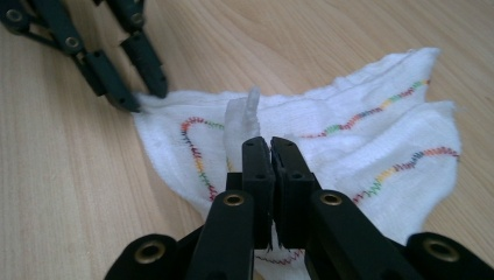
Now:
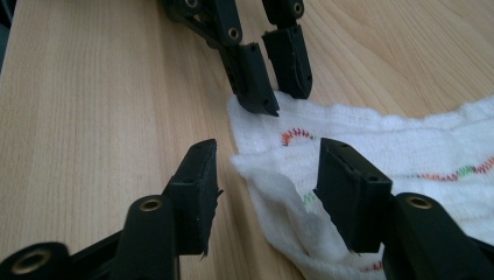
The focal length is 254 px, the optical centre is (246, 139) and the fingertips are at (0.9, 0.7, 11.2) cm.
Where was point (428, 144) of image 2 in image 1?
[302, 112]
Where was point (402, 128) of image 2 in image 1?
[282, 103]
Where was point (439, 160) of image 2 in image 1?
[311, 123]
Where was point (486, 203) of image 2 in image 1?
[343, 149]
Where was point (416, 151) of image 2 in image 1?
[293, 119]
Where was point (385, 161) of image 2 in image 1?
[267, 132]
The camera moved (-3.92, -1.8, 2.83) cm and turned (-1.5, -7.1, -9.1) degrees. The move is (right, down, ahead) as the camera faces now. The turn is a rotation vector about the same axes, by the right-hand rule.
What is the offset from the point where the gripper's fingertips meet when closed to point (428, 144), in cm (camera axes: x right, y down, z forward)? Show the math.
Match in image 1: (302, 112)
Lens distortion: small
With the camera's turn undone = (302, 112) rotated by (1.5, 7.1, 9.1) degrees = (341, 116)
Disparity in x = 341 - 428 = -87 px
Pixels from centre = 341 - 246 = 95 px
Depth = (focal length · move right - pixels from centre · move ahead) / disparity = (254 · (-3.92) - 95 · 2.83) / (-87) = (-995.68 - 268.85) / (-87) = -1264.53 / (-87) = 14.5 cm
Right of the camera = (x - centre x) · depth / focal length = (428 - 246) · 14.5 / 254 = 10.4 cm
Down from the camera = (y - centre y) · depth / focal length = (144 - 139) · 14.5 / 254 = 0.3 cm
From the fingertips = (right, down, depth) - fingertips = (10.4, 0.3, 14.5) - (0.9, 0.7, 11.2) = (9.5, -0.4, 3.3) cm
Is that point where the fingertips would close? no
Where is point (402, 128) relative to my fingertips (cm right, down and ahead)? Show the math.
Match in image 1: (282, 103)
Lens distortion: small
With the camera's turn undone = (282, 103) rotated by (1.5, 7.1, 9.1) degrees = (321, 104)
Disparity in x = 321 - 402 = -81 px
Pixels from centre = 321 - 246 = 75 px
Depth = (focal length · move right - pixels from centre · move ahead) / disparity = (254 · (-3.92) - 75 · 2.83) / (-81) = (-995.68 - 212.25) / (-81) = -1207.93 / (-81) = 14.9 cm
Right of the camera = (x - centre x) · depth / focal length = (402 - 246) · 14.9 / 254 = 9.2 cm
Down from the camera = (y - centre y) · depth / focal length = (128 - 139) · 14.9 / 254 = -0.6 cm
From the fingertips = (right, down, depth) - fingertips = (9.2, -0.6, 14.9) - (0.9, 0.7, 11.2) = (8.3, -1.3, 3.7) cm
Is that point where the fingertips would close? no
